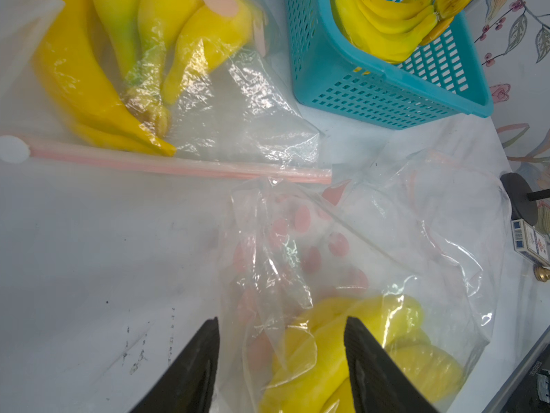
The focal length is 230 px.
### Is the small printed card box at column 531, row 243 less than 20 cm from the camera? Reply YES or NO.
NO

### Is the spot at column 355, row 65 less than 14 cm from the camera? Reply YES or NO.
NO

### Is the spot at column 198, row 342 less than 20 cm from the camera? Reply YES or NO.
YES

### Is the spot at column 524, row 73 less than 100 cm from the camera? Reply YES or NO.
YES

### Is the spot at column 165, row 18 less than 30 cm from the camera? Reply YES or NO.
YES

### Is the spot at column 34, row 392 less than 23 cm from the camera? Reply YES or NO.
YES

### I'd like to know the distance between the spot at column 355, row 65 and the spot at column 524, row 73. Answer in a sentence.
Measured point to point, the spot at column 355, row 65 and the spot at column 524, row 73 are 66.5 cm apart.

